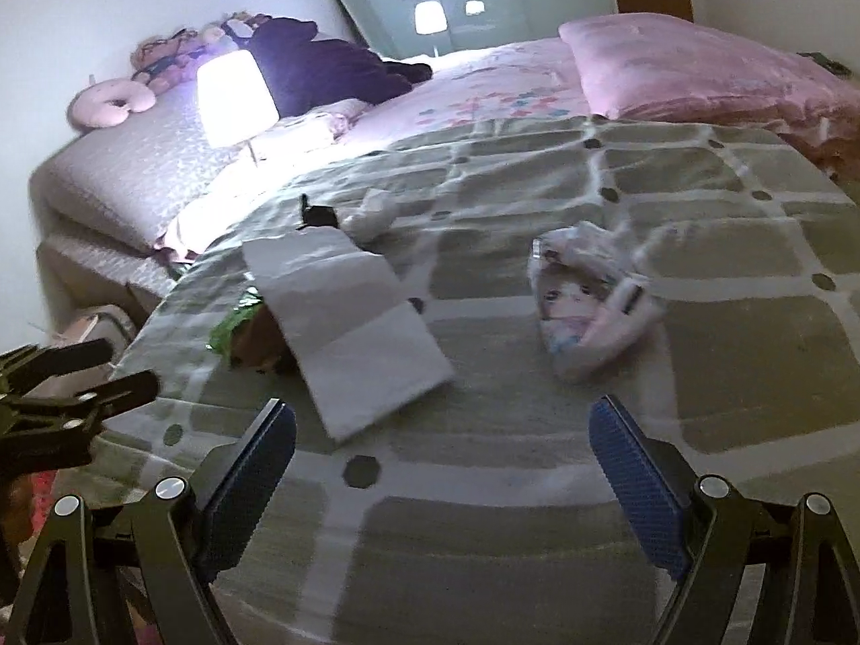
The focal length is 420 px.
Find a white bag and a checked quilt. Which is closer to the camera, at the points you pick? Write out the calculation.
White bag: pixel (353, 324), depth ≈ 18.8 cm
Checked quilt: pixel (750, 337), depth ≈ 15.7 cm
Comparison: 15.7 < 18.8
Closer to the camera: checked quilt
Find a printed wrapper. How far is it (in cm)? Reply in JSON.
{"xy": [581, 317], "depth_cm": 16.5}
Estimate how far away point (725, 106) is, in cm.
51.3
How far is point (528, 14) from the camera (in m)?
2.827
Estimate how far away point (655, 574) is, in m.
0.100
